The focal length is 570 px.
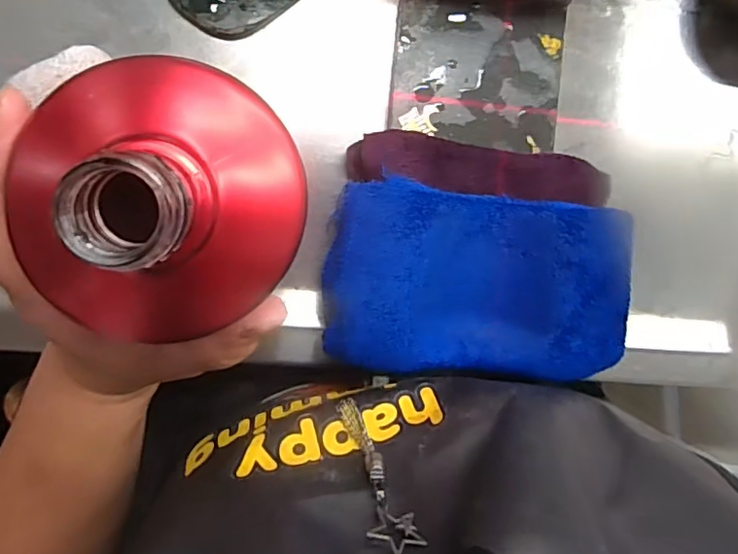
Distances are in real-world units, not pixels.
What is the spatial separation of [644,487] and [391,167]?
0.574 feet

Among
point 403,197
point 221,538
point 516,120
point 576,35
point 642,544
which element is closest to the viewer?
point 642,544

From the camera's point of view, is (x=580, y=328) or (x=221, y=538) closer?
(x=221, y=538)

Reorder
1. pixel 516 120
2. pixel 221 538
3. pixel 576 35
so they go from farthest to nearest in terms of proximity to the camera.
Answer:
pixel 576 35 → pixel 516 120 → pixel 221 538

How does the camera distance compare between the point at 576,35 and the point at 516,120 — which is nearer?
the point at 516,120

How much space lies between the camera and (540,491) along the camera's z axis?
0.628 feet

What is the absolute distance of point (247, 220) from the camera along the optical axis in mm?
150

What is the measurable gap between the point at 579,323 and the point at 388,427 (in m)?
0.115

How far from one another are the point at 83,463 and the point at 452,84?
266 millimetres

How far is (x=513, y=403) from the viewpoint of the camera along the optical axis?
0.785ft

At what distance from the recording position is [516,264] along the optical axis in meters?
0.297

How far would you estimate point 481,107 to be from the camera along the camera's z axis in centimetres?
31.9

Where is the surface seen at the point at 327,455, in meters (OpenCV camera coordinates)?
(-0.018, 0.076, 0.257)

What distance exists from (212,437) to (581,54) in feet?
1.173

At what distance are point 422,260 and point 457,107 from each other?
0.098 m

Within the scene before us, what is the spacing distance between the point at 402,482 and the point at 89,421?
14.1 cm

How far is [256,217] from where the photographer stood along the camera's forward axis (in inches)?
5.96

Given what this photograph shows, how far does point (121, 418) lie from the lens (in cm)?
26.9

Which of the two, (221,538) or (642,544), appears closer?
(642,544)

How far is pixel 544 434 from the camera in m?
0.222

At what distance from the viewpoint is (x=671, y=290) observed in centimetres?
38.3

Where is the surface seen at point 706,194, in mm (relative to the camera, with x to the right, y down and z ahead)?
(218, -54, 361)

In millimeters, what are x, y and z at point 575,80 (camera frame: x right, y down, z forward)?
(156, -150, 415)
